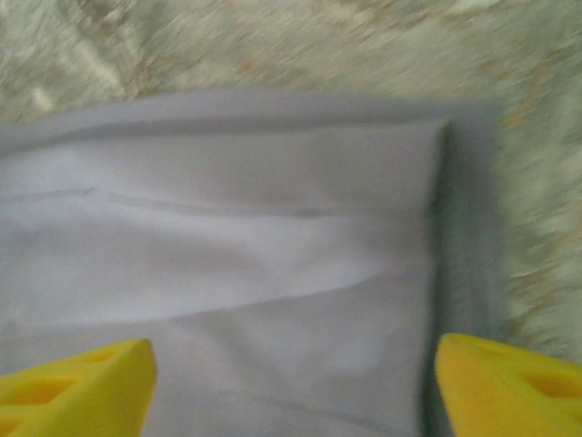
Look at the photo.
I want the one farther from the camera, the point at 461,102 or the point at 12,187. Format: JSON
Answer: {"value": "point at 12,187"}
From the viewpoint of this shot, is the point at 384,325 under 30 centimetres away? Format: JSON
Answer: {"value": true}
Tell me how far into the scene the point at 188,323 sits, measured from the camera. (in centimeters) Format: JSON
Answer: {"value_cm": 19.9}
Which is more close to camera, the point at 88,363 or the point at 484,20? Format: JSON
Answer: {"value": "point at 88,363"}
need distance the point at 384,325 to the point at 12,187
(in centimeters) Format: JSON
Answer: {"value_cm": 32.0}
